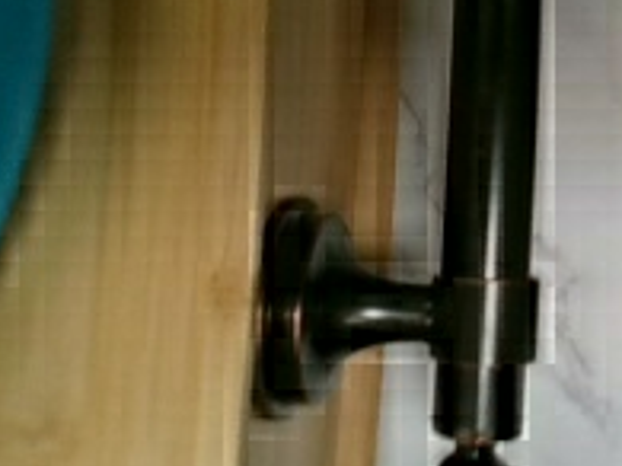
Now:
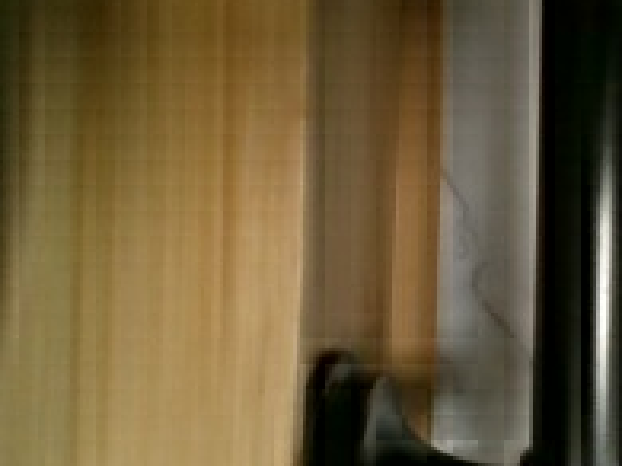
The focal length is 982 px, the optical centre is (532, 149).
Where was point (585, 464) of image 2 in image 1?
[477, 272]
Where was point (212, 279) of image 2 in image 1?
[200, 99]
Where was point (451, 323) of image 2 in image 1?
[406, 219]
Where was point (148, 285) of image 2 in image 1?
[155, 103]
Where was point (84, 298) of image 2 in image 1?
[111, 111]
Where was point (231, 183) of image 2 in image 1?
[215, 33]
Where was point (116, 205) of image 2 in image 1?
[135, 47]
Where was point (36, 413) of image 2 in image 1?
[75, 191]
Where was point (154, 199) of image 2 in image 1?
[161, 43]
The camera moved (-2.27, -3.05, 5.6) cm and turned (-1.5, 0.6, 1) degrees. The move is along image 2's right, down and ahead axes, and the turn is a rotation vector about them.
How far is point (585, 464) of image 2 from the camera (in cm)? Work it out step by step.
Same point in image 1: (477, 272)
Lens distortion: small
Without the rotation = (477, 272) rotated by (1.5, -0.6, -1) degrees = (469, 247)
Shift in y = 247 - 464 = -217 px
Pixels from centre = 247 - 149 = 98 px
Depth = (focal length * move down - pixels from centre * move ahead) / shift = (982 * (-3.05) - 98 * 5.6) / (-217) = (-2995.1 - 548.8) / (-217) = -3543.9 / (-217) = 16.3 cm
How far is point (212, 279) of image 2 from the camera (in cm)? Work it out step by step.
Same point in image 1: (200, 99)
Lens distortion: small
Without the rotation = (200, 99) rotated by (1.5, -0.6, -1) degrees = (187, 79)
Shift in y = 79 - 279 = -200 px
Pixels from centre = 79 - 149 = -70 px
Depth = (focal length * move down - pixels from centre * move ahead) / shift = (982 * (-3.05) - (-70) * 5.6) / (-200) = (-2995.1 - (-392)) / (-200) = -2603.1 / (-200) = 13.0 cm
